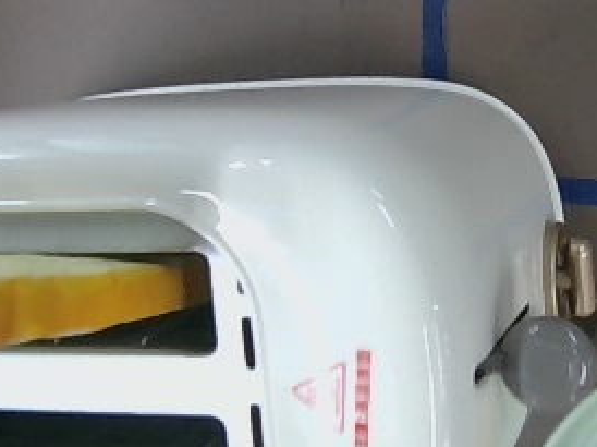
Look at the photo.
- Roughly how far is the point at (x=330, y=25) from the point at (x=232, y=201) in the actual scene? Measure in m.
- Approx. 0.171 metres.
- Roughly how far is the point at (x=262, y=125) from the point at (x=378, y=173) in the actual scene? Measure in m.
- Approx. 0.031 metres.
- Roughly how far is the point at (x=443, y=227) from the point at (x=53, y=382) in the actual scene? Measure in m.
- Approx. 0.109 metres.
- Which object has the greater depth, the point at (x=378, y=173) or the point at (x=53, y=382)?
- The point at (x=53, y=382).
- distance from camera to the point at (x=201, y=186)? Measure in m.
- Approx. 0.238 metres.
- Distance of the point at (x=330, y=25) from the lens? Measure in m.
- Approx. 0.389 metres.
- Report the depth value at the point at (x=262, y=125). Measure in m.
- Approx. 0.242 metres.
